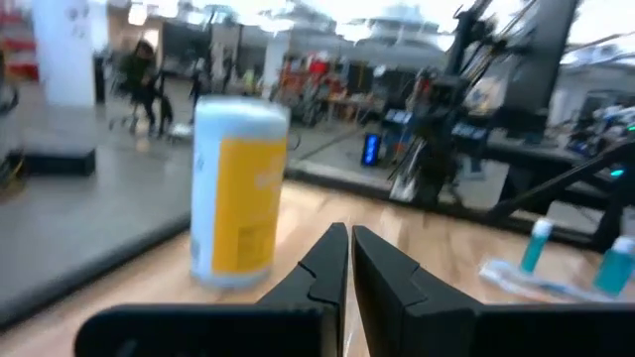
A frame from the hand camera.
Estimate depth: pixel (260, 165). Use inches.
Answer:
14.6 inches.
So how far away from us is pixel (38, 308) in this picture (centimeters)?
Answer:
35.0 centimeters.
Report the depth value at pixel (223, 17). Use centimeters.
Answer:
422.2 centimeters.
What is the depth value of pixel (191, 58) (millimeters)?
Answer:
4125 millimeters.
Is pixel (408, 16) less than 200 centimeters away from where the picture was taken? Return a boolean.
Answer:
False
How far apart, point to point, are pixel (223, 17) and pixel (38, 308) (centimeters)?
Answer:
461.5 centimeters.
